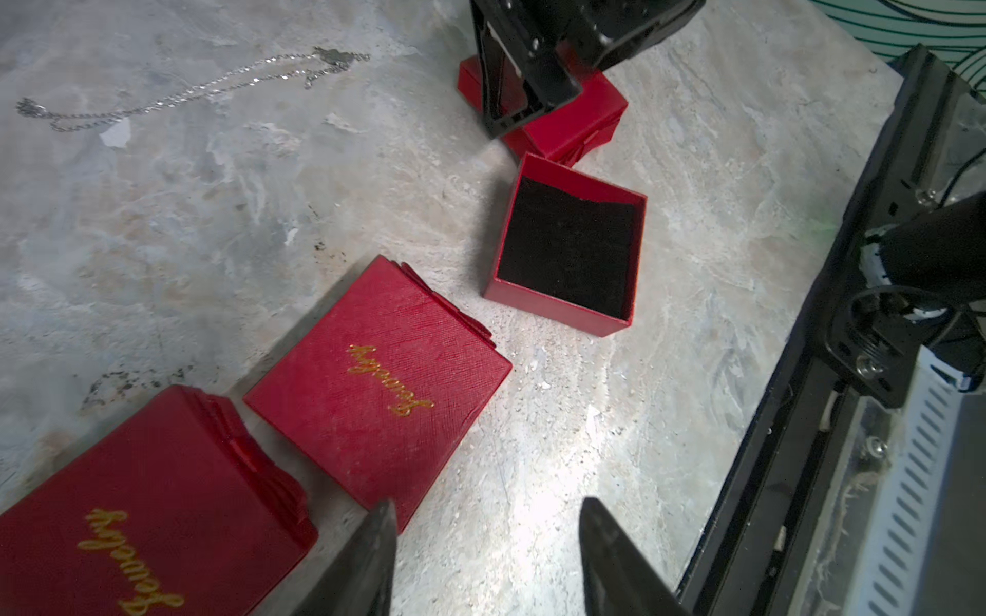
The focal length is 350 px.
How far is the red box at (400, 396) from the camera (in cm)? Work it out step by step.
Real size ≈ 8.1 cm
Endpoints: (318, 323), (456, 446)
Size in the image = √((456 − 318)² + (446 − 323)²) = 185 px
Distance from the camera = focal length × real size ÷ size in the image = 350 × 8.1 ÷ 185 = 15.3 cm
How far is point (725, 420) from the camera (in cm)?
22.2
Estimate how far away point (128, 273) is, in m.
0.180
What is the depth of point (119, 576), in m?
0.121
